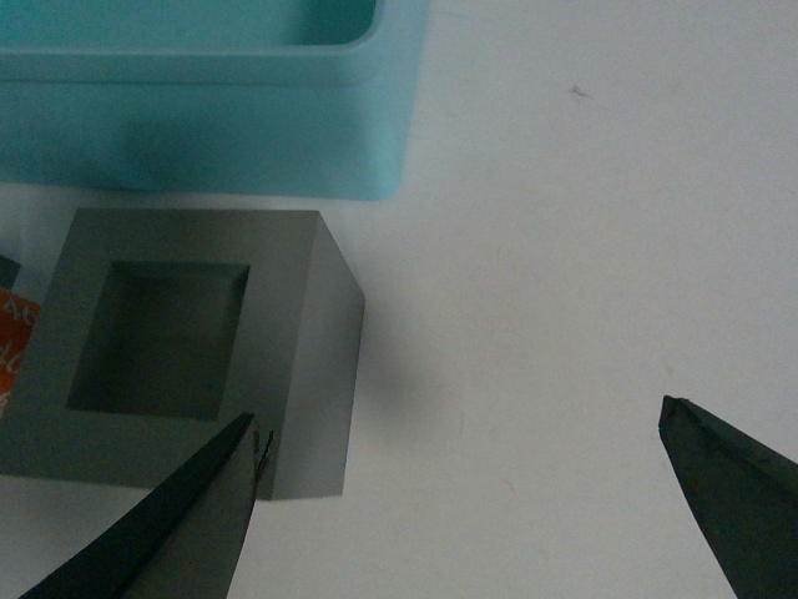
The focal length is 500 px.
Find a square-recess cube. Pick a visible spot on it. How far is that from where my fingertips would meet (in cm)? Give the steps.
Where the fingertips would meet: at (438, 417), depth ≈ 10.0 cm
Square-recess cube: at (188, 351), depth ≈ 16.7 cm
Forward = object depth - fingertip depth = 16.7 - 10.0 = 6.7 cm
Right of the fingertips ≈ -7.9 cm
Down from the fingertips ≈ -0.7 cm
Distance = √(forward² + right² + down²) = √(6.7² + (-7.9)² + (-0.7)²) = 10.4 cm
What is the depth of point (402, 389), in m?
0.225
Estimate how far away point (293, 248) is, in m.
0.162
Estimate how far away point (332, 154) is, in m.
0.219
